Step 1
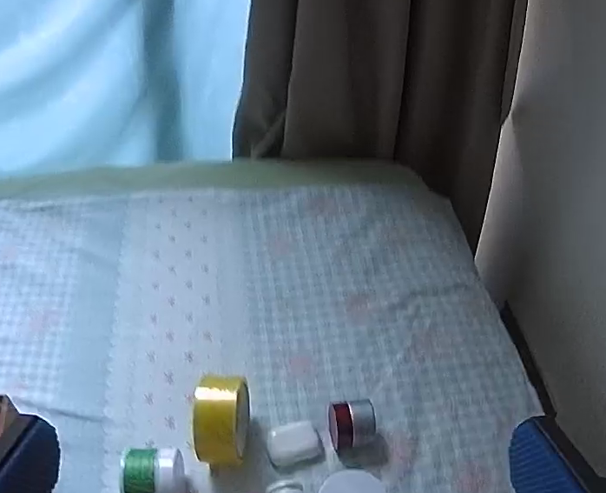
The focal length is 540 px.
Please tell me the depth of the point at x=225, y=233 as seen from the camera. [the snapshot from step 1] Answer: 0.788 m.
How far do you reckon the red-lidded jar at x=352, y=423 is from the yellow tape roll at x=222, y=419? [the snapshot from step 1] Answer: 0.134 m.
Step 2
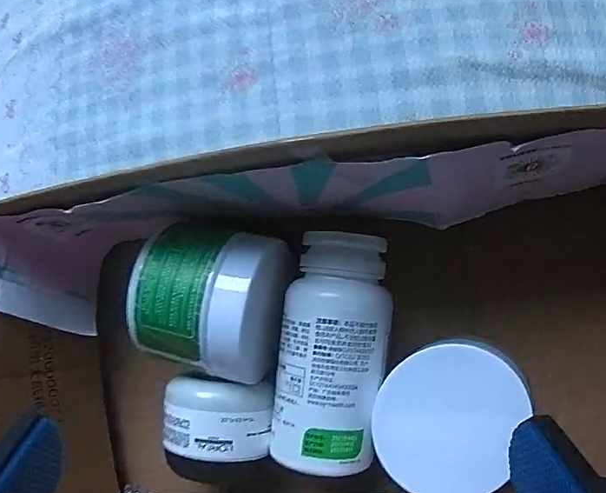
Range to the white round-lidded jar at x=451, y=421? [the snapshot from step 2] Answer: 0.199 m.
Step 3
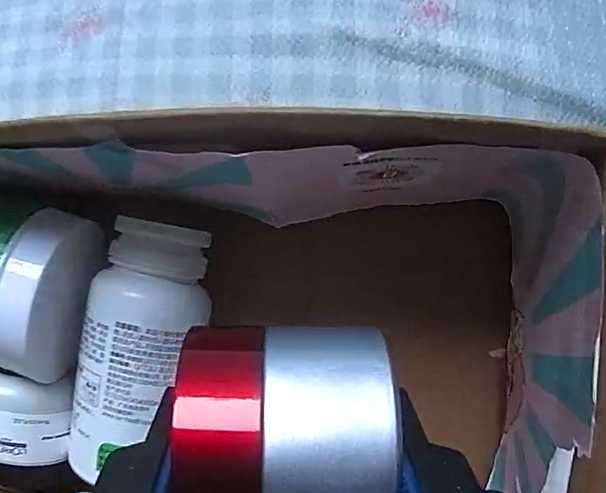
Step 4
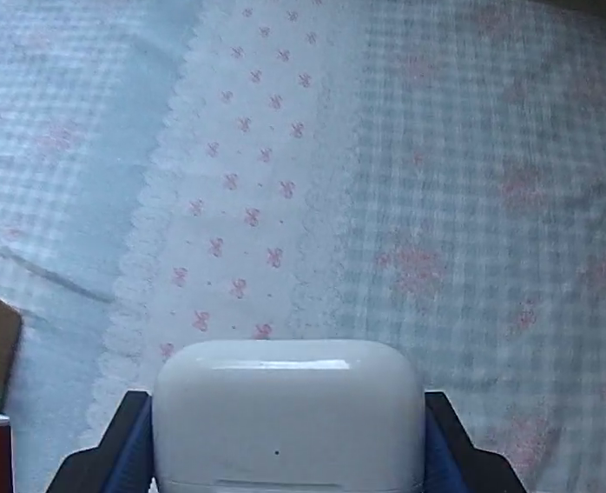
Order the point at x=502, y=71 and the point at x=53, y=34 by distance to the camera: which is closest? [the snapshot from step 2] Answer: The point at x=502, y=71.
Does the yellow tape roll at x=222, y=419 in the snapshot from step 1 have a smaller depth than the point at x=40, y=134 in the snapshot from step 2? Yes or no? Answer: No.
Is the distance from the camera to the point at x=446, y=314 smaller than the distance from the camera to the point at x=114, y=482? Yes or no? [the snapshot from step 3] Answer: No.
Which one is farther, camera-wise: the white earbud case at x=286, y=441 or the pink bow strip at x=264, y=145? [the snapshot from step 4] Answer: The pink bow strip.
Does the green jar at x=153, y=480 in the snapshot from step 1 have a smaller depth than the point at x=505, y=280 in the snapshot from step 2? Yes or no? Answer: No.
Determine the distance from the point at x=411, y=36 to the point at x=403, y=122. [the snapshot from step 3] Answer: 0.110 m.
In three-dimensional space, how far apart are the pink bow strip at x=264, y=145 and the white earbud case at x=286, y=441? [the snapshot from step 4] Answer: 0.377 m.
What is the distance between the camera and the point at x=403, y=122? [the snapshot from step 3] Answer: 0.119 m.
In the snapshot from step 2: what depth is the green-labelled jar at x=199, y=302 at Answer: 0.211 m.
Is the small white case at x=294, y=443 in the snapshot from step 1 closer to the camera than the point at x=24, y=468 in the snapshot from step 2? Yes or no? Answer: No.
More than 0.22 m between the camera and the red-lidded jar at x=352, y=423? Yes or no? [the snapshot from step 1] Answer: Yes.
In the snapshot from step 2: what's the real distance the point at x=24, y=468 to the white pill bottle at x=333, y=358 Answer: 0.142 m.
